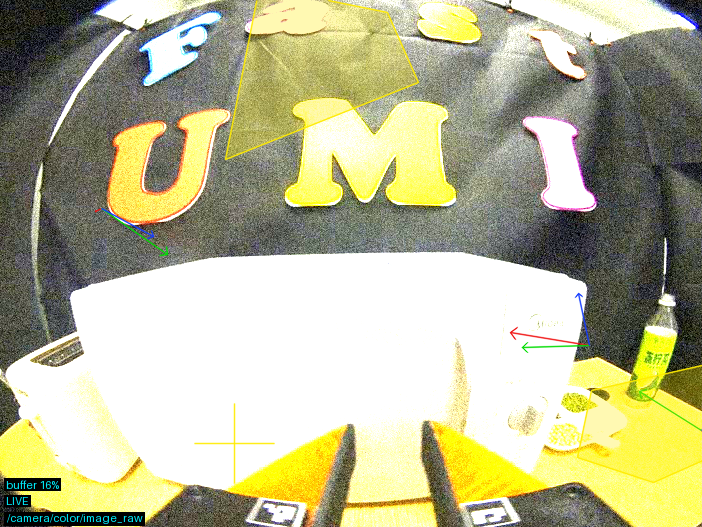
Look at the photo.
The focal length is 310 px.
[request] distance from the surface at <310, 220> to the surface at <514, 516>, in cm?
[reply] approx. 56.5 cm
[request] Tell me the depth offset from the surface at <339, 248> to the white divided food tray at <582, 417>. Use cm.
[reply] approx. -30.2 cm
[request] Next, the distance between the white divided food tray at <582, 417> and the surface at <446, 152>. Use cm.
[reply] approx. 60.2 cm
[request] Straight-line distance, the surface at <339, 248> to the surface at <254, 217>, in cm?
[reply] approx. 17.8 cm
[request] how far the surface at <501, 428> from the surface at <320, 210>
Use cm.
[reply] approx. 50.0 cm
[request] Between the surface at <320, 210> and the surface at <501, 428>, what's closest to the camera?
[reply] the surface at <501, 428>
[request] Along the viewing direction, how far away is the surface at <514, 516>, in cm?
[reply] approx. 4.3 cm
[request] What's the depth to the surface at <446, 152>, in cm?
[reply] approx. 58.0 cm
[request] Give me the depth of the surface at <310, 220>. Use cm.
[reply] approx. 57.0 cm
